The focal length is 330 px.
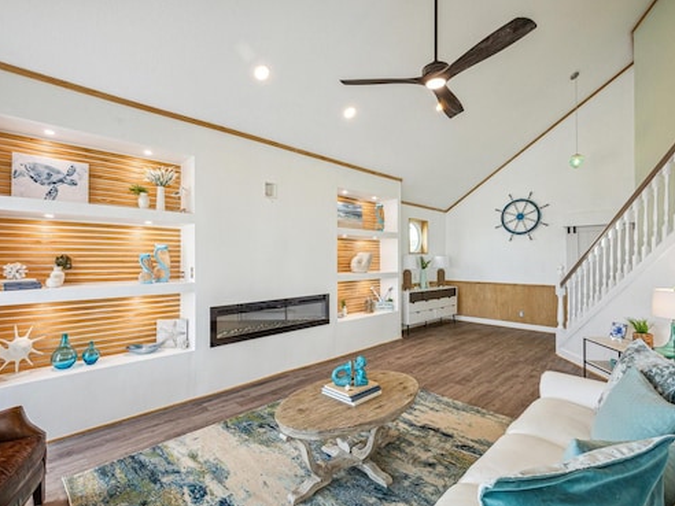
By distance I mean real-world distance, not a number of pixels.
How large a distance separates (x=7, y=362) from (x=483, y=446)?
3.82 m

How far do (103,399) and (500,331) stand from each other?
638 cm

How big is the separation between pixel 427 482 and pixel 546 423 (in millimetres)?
816

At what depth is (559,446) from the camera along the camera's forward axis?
5.95 ft

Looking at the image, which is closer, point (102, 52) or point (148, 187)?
point (102, 52)

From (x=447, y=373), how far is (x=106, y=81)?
465 cm

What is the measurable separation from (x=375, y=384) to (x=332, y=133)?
3.09 m

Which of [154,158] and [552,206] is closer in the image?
[154,158]

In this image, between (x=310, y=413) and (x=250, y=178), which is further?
(x=250, y=178)

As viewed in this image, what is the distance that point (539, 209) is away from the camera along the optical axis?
662 cm

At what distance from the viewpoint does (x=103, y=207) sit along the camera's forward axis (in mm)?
2831

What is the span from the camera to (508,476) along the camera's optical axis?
2.72 feet

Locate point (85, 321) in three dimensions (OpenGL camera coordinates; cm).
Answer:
(-233, -63, -303)

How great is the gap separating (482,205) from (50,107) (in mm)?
7250

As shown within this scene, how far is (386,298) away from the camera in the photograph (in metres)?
5.93

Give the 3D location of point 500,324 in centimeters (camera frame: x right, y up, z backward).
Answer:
(336, -147, -709)

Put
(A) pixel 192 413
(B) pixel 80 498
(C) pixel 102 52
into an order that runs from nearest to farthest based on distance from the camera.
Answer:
(B) pixel 80 498, (C) pixel 102 52, (A) pixel 192 413

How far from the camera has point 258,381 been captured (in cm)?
387

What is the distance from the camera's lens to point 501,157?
6.65 metres

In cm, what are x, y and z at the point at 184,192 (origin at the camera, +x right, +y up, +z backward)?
(-163, 64, -348)

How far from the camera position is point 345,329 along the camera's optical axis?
4960 mm

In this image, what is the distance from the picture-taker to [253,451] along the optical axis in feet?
8.18

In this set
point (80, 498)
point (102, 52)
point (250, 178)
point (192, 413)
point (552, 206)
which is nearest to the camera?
point (80, 498)
